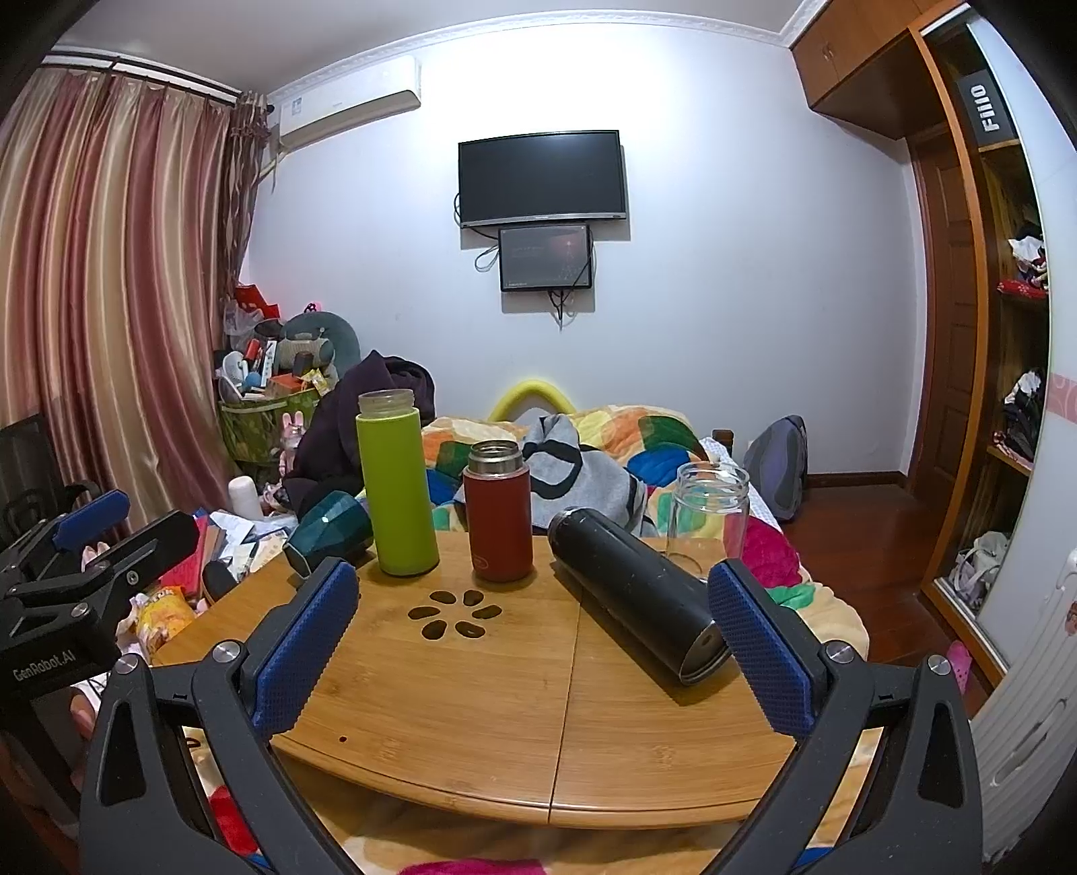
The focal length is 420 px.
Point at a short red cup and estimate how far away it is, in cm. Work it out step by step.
Location: (499, 512)
Edges: (492, 440), (505, 583)
Size in the image = √((505 − 492)² + (583 − 440)²) = 144 px
Physical size ≈ 13.6 cm
Distance from the camera = focal length × physical size / size in the image = 420 × 13.6 / 144 = 39.7 cm
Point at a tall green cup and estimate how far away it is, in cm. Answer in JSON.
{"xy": [396, 485], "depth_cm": 37.4}
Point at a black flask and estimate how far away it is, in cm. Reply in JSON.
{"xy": [635, 593], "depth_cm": 27.9}
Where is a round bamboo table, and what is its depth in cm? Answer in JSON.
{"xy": [472, 706], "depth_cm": 23.6}
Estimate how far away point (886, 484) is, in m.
1.792
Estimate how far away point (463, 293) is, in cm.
183.9
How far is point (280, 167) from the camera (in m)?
1.705
